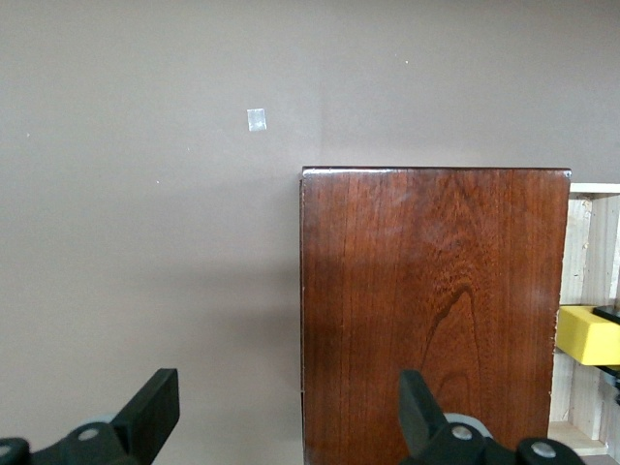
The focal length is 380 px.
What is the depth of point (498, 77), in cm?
54.0
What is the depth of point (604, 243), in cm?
43.7
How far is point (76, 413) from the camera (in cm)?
56.8
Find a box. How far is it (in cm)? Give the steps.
Position in the image: (436, 310)
Edges: (301, 315), (556, 315)
Span in pixels = 556 - 301 = 255 px
Real span ≈ 25.4 cm
Distance = focal length * real span / span in pixels = 380 * 25.4 / 255 = 37.9 cm
